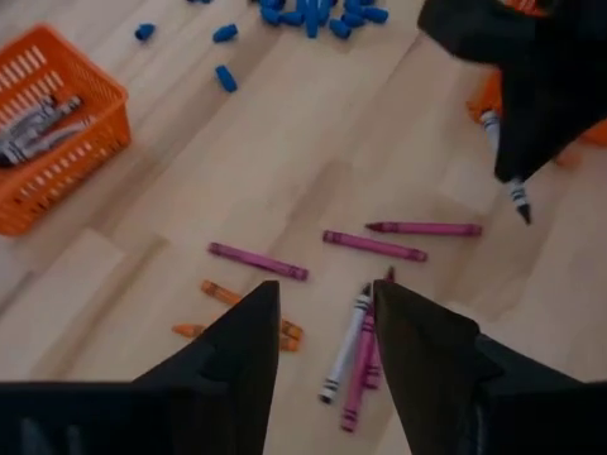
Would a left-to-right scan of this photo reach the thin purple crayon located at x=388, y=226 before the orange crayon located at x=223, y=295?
no
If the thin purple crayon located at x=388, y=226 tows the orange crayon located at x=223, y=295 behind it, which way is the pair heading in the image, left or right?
right
